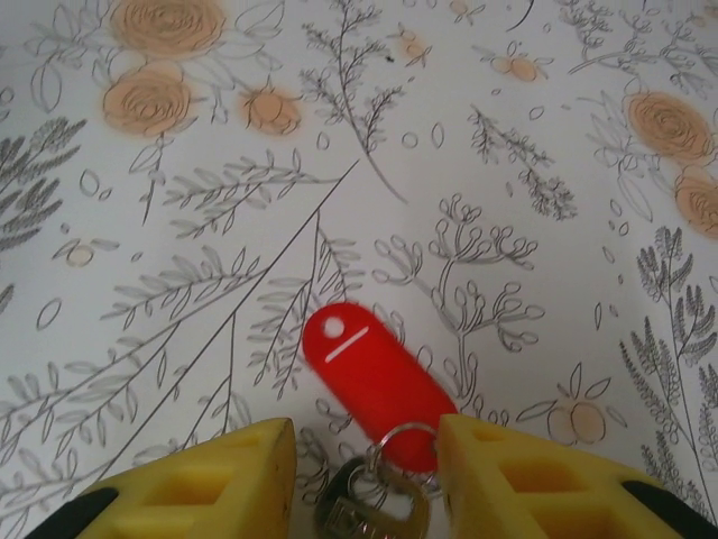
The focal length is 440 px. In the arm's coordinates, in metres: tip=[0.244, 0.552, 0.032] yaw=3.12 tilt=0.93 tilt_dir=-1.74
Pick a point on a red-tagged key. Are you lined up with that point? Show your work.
Red-tagged key: at (376, 380)
Going straight down, the gripper lands at: (356, 443)
Error right in the image: about 0.005 m
Error up in the image: about 0.014 m
Image right, in the arm's axes = (cos(yaw), sin(yaw)) = (cos(3.12), sin(3.12)) = (-1.000, 0.022)
Image up, in the arm's axes = (-sin(yaw), cos(yaw)) = (-0.022, -1.000)
Move = error right * image right + error up * image up = 0.005 * (-1.000, 0.022) + 0.014 * (-0.022, -1.000) = (-0.005, -0.014) m
Target = tip + move = (0.244, 0.552) + (-0.005, -0.014) = (0.239, 0.538) m
Length of the move = sqrt((-0.005)^2 + (-0.014)^2) = 0.015 m
Lined up (within 0.02 m)? 0.015 < 0.02, so yes
